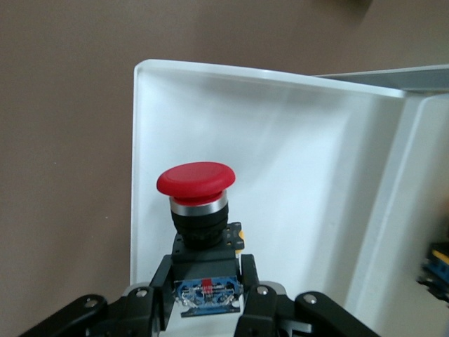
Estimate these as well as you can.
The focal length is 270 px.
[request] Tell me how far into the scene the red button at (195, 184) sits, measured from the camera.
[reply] 13.0 cm
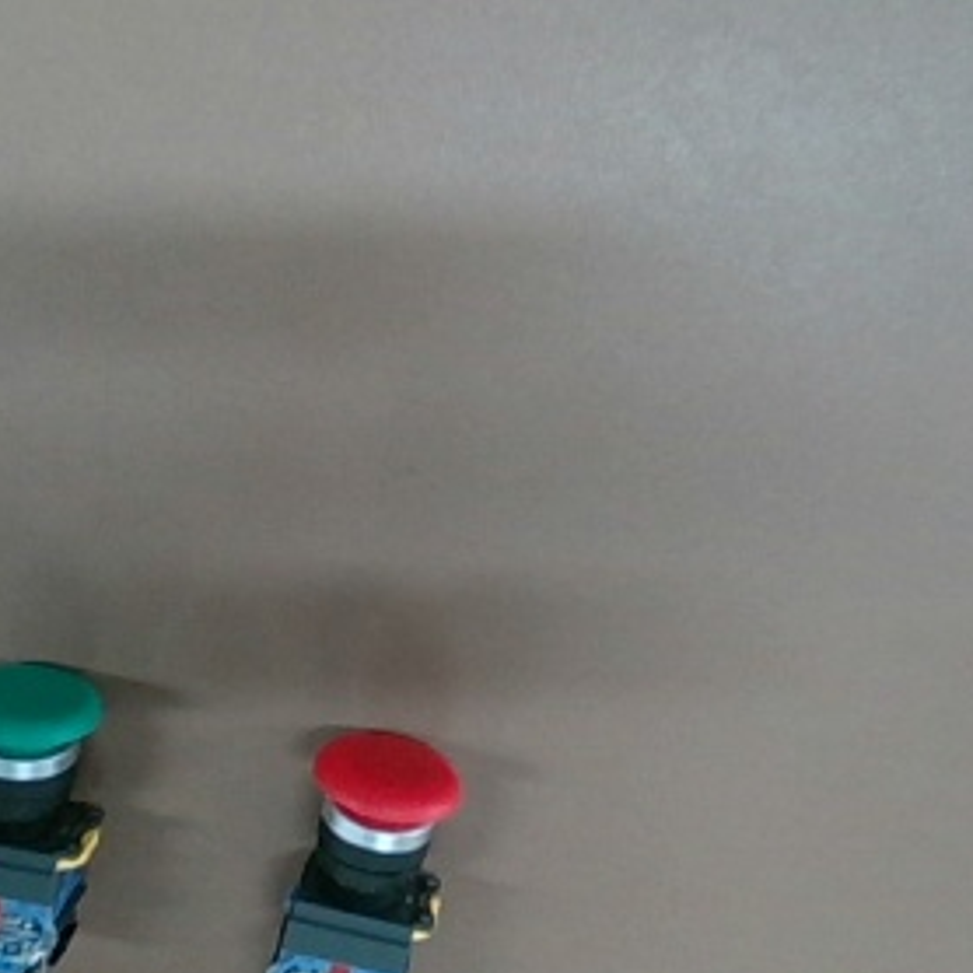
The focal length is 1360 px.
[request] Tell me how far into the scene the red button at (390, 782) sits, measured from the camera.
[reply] 34.6 cm
